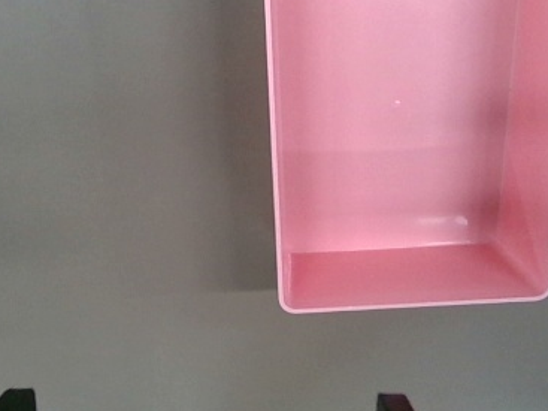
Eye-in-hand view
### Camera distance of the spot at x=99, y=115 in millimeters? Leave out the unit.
545

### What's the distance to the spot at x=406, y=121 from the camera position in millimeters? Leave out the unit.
558

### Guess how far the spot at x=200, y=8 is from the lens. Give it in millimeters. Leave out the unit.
514

